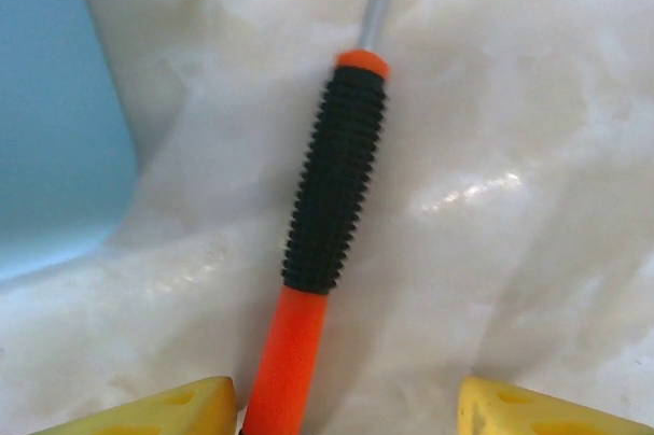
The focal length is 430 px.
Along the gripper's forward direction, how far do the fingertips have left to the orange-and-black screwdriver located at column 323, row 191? 0.3 inches
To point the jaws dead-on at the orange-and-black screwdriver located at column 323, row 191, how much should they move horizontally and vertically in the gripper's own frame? 0.2 inches left, 1.8 inches up
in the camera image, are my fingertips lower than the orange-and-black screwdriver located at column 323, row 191 yes
